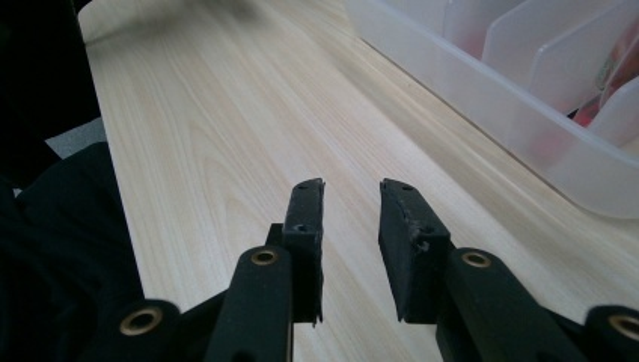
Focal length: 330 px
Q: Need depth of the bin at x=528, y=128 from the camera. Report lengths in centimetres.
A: The camera is 13.5 centimetres from the bin at x=528, y=128.
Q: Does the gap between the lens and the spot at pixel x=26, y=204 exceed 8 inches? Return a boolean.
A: true
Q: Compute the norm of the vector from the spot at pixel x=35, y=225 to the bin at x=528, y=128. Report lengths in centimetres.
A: ~38.7 centimetres
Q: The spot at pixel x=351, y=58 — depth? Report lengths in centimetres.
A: Somewhere near 24.0 centimetres.
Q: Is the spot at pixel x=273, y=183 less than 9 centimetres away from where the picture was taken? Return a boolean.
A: false
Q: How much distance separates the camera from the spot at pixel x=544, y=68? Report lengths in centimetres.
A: 12.7 centimetres, roughly.
